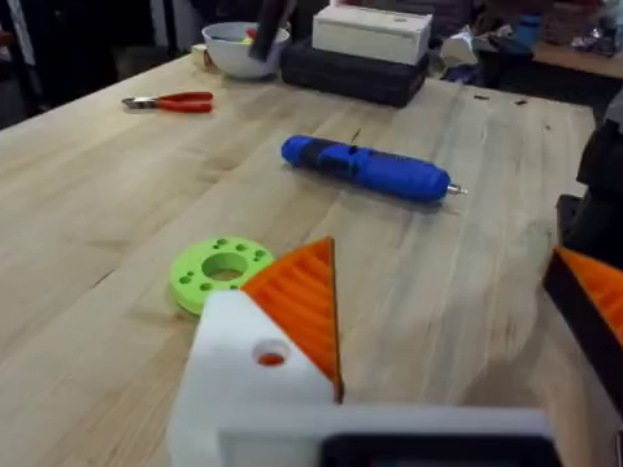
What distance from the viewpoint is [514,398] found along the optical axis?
33.2cm

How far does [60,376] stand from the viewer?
332 millimetres

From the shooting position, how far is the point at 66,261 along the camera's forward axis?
0.430 meters

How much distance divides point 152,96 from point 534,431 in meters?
0.764

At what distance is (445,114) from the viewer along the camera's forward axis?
777 mm

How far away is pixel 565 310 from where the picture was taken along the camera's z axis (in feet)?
0.641

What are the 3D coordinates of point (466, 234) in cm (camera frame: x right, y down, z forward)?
(16.5, 0.1, 49.7)

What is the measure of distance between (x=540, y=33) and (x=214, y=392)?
6.223 ft

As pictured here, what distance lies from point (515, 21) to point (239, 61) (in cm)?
131.3

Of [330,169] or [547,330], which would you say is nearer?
[547,330]

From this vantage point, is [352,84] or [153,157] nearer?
[153,157]

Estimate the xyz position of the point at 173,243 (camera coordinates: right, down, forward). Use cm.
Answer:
(-13.2, 0.9, 45.9)

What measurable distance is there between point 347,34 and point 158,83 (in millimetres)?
331

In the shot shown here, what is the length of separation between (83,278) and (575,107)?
0.852m

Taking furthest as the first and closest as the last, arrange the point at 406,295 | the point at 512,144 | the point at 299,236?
the point at 512,144, the point at 299,236, the point at 406,295

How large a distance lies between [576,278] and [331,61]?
68.3 cm

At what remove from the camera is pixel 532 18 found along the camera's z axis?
161.4 cm

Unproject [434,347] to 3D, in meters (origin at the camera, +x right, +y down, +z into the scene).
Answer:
(0.097, 0.089, 0.368)

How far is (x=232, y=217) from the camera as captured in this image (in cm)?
50.1

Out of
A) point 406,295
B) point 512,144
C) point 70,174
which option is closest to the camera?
point 406,295

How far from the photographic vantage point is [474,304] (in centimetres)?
40.9

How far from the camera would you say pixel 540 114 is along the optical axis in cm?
80.5

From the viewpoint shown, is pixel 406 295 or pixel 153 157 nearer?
pixel 406 295
